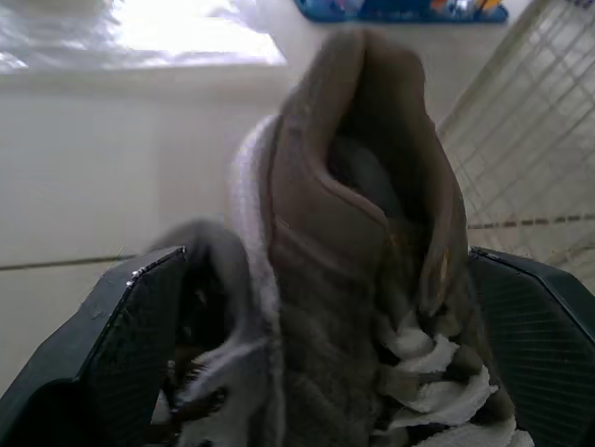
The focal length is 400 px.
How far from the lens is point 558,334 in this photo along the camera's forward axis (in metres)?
0.068

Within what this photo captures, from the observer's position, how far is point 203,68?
257 millimetres

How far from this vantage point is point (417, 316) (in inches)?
4.15

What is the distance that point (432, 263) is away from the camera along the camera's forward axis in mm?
107

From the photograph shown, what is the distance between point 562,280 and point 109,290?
82 millimetres

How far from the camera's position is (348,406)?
0.332ft

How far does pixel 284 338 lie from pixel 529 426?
56 mm

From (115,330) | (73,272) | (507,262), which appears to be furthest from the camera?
(73,272)

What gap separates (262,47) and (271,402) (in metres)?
0.250

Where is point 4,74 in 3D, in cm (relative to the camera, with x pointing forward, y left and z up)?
(21.9, 16.4, 8.3)

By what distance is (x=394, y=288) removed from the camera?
0.108m

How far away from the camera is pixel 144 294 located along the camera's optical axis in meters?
0.074

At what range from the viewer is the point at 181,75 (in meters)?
0.249

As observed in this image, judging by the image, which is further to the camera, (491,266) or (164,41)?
(164,41)

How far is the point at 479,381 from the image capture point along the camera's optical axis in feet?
0.343

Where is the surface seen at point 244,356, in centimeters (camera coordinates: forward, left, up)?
(10.3, 1.4, -3.4)

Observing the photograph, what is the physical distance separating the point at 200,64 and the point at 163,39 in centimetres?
3.3

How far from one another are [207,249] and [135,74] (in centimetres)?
18.0

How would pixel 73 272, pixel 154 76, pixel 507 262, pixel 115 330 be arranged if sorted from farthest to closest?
pixel 154 76
pixel 73 272
pixel 507 262
pixel 115 330

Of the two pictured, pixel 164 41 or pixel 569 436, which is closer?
pixel 569 436

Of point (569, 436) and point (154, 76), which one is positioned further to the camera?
point (154, 76)

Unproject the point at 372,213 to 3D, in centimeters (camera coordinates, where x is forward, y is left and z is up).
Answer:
(11.3, -2.1, 0.3)

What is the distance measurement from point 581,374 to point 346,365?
2.07 inches
